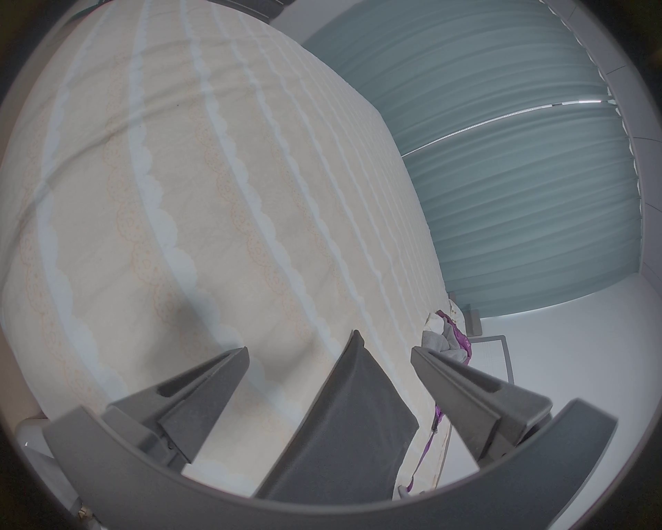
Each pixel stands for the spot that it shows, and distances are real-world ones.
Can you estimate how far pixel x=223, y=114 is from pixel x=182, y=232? ~0.134 m
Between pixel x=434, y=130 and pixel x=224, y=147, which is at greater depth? Pixel x=434, y=130
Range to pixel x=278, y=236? ~0.160 m
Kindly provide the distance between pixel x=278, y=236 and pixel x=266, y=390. ~0.131 m
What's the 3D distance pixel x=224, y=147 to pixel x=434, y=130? ~1.566 m
